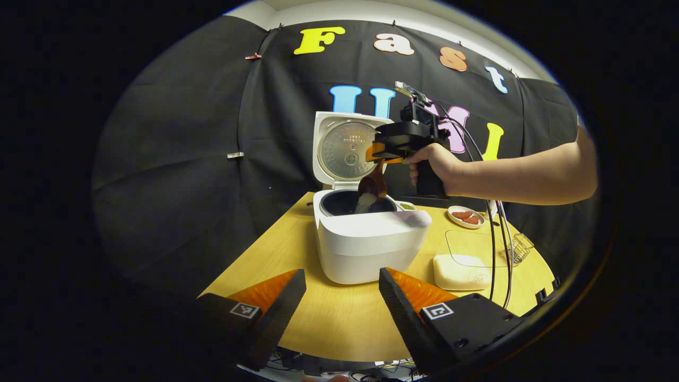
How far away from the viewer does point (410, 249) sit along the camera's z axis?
0.310 metres

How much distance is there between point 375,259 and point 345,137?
369 millimetres

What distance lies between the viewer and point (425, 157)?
9.63 inches

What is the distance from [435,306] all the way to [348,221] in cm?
23.4

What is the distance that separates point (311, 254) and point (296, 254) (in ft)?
0.137

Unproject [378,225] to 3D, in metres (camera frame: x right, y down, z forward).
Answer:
(0.065, 0.060, 0.288)

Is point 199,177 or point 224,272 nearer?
point 224,272

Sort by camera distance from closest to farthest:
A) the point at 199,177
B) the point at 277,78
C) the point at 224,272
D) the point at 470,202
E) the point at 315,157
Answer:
the point at 224,272
the point at 315,157
the point at 199,177
the point at 277,78
the point at 470,202

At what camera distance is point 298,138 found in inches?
31.90

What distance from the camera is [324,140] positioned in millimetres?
450

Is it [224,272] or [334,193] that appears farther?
[334,193]

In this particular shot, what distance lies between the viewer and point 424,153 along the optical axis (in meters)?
0.242

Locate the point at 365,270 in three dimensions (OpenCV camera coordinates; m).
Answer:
(0.048, 0.169, 0.307)

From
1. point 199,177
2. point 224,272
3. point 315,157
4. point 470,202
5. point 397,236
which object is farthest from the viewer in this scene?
point 470,202

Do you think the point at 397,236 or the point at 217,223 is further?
the point at 217,223

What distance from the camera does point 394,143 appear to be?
262 millimetres

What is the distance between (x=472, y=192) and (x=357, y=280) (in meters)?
0.296

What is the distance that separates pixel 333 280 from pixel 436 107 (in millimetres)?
973

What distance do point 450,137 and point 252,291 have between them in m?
1.024

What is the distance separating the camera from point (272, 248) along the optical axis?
44.4cm

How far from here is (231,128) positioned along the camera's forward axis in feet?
2.196

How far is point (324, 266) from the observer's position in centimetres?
33.0

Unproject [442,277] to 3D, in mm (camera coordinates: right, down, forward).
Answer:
(241, 220, 308)
